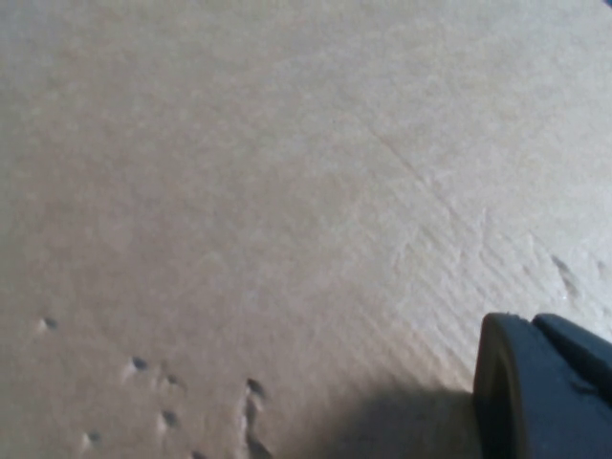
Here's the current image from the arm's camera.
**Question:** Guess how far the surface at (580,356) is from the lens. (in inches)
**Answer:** 3.5 in

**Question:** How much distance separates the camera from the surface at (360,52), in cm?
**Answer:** 15.5 cm

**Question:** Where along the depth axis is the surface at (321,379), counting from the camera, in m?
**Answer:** 0.096 m

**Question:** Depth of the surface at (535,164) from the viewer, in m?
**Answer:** 0.149 m

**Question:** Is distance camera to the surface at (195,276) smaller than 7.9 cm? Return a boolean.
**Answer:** False

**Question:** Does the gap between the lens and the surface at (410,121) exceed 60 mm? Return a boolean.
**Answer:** True

